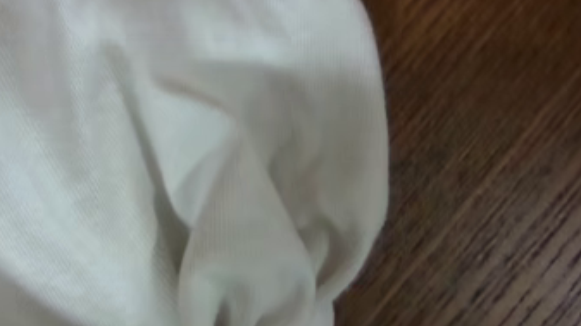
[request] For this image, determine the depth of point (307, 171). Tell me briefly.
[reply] From the viewpoint of this photo, point (307, 171) is 10.4 centimetres away.
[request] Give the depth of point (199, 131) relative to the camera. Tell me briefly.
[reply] Point (199, 131) is at a depth of 10.1 centimetres.
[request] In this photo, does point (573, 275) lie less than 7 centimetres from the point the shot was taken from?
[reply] nope
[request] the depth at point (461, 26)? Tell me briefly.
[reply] The camera is separated from point (461, 26) by 10.9 centimetres.
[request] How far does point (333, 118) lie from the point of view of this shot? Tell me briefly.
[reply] The camera is separated from point (333, 118) by 10.5 centimetres.
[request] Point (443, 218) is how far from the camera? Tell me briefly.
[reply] The z-distance from the camera to point (443, 218) is 10.6 centimetres.
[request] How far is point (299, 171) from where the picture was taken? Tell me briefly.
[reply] From where the picture was taken, point (299, 171) is about 10.3 centimetres away.
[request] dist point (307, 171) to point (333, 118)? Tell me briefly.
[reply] The segment joining point (307, 171) and point (333, 118) has a length of 1.1 centimetres.
